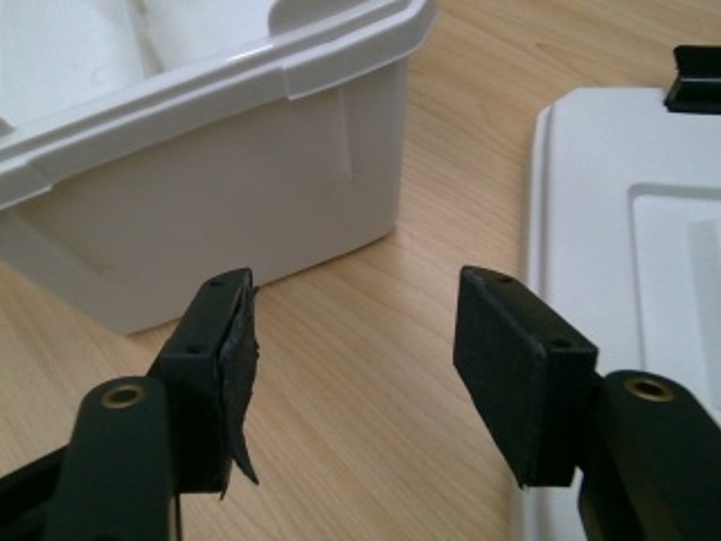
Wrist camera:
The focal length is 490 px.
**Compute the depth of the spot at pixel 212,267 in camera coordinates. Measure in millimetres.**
Depth: 204 millimetres.

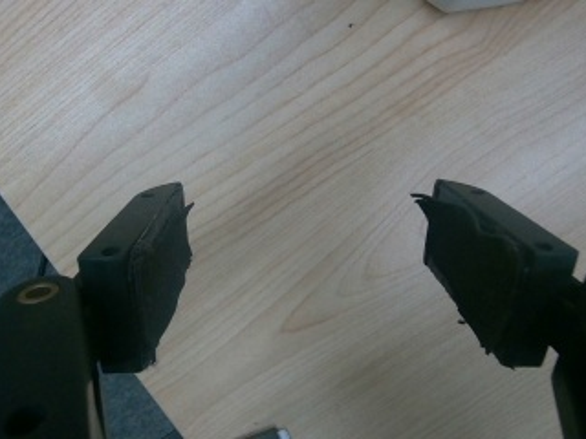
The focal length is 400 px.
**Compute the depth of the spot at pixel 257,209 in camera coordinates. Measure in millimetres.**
Depth: 179 millimetres.

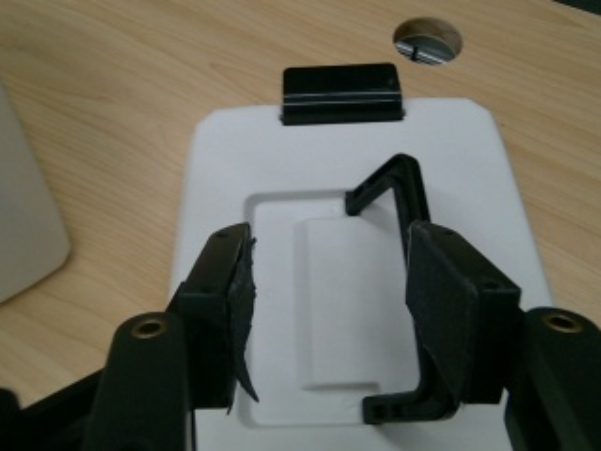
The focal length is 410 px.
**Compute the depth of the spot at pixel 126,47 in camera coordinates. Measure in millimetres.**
Depth: 299 millimetres.

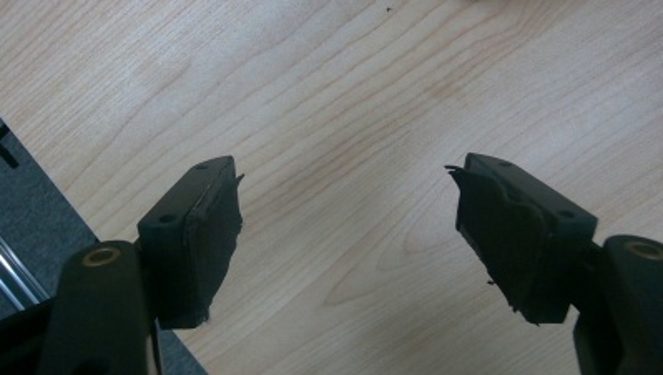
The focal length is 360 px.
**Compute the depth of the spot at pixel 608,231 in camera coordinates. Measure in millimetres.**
Depth: 171 millimetres.

